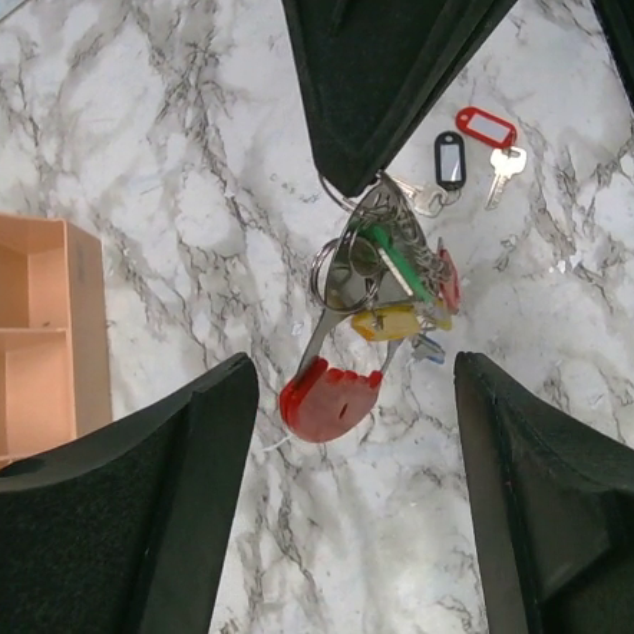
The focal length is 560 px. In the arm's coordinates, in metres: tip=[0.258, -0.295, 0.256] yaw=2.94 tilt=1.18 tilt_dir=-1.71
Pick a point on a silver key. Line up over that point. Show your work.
Silver key: at (509, 161)
Going straight down, the gripper lands at: (423, 431)
Offset right in the image ≈ 0.069 m
Offset up in the image ≈ 0.192 m
Image right, in the arm's axes = (cos(yaw), sin(yaw)) = (cos(2.94), sin(2.94)) = (-0.980, 0.200)
Image up, in the arm's axes = (-sin(yaw), cos(yaw)) = (-0.200, -0.980)
Move = offset right * image right + offset up * image up = 0.069 * (-0.980, 0.200) + 0.192 * (-0.200, -0.980) = (-0.106, -0.174) m
Target = tip + move = (0.258, -0.295) + (-0.106, -0.174) = (0.152, -0.469) m
Distance to move = sqrt((-0.106)^2 + (-0.174)^2) = 0.204 m
Lined up to begin with (within 0.02 m)? 0.204 >= 0.02, so no
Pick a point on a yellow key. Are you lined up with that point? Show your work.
Yellow key: at (395, 322)
Going straight down, the gripper lands at: (423, 431)
Offset right in the image ≈ 0.007 m, after correcting for the viewing angle (in raw pixels, the point is left of the landing spot)
Offset up in the image ≈ 0.020 m
Image right, in the arm's axes = (cos(yaw), sin(yaw)) = (cos(2.94), sin(2.94)) = (-0.980, 0.200)
Image up, in the arm's axes = (-sin(yaw), cos(yaw)) = (-0.200, -0.980)
Move = offset right * image right + offset up * image up = 0.007 * (-0.980, 0.200) + 0.020 * (-0.200, -0.980) = (-0.011, -0.018) m
Target = tip + move = (0.258, -0.295) + (-0.011, -0.018) = (0.247, -0.313) m
Distance to move = sqrt((-0.011)^2 + (-0.018)^2) = 0.021 m
Lined up (within 0.02 m)? 0.021 >= 0.02, so no
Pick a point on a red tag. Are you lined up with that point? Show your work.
Red tag: at (478, 124)
Going straight down, the gripper lands at: (423, 431)
Offset right in the image ≈ 0.048 m
Offset up in the image ≈ 0.222 m
Image right, in the arm's axes = (cos(yaw), sin(yaw)) = (cos(2.94), sin(2.94)) = (-0.980, 0.200)
Image up, in the arm's axes = (-sin(yaw), cos(yaw)) = (-0.200, -0.980)
Move = offset right * image right + offset up * image up = 0.048 * (-0.980, 0.200) + 0.222 * (-0.200, -0.980) = (-0.091, -0.208) m
Target = tip + move = (0.258, -0.295) + (-0.091, -0.208) = (0.167, -0.503) m
Distance to move = sqrt((-0.091)^2 + (-0.208)^2) = 0.227 m
Lined up (within 0.02 m)? 0.227 >= 0.02, so no
